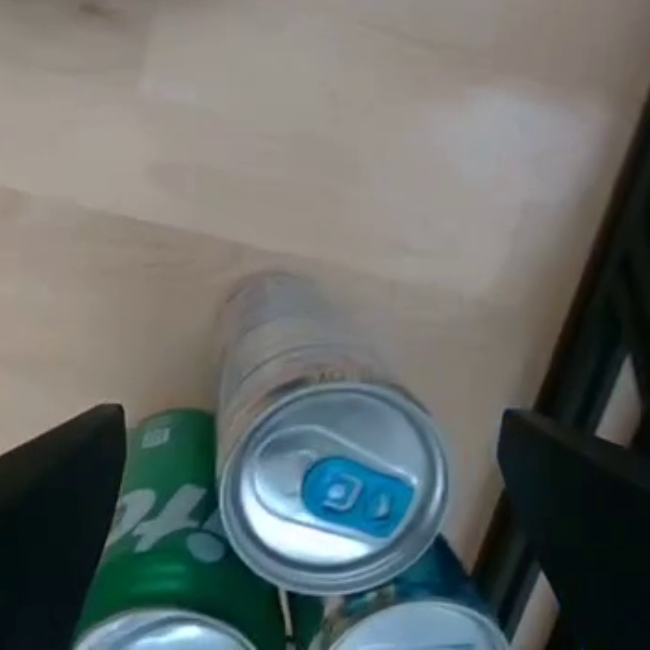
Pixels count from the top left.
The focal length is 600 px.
In the camera image, which way does the gripper travel when it goes straight from the green can at 178,597 over to the silver can at 332,449: left or right?
=> right
If the image were mirrored left-to-right, which side would the green can at 178,597 be on relative to the silver can at 332,449, left or right?
=> right
If the image were displayed upside down on a monitor, which of the green can at 178,597 or the silver can at 332,449 would a viewer see further up the screen?
=> the green can
